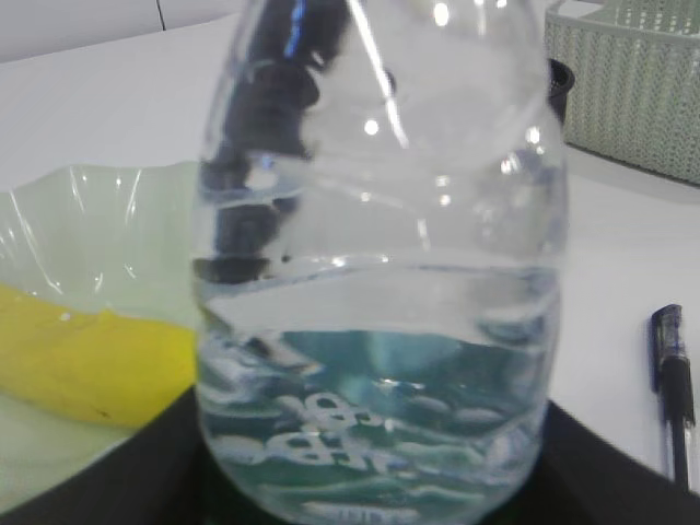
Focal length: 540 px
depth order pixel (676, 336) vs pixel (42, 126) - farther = Pixel (42, 126)
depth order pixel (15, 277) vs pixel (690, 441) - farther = Pixel (15, 277)
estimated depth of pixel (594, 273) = 286 millimetres
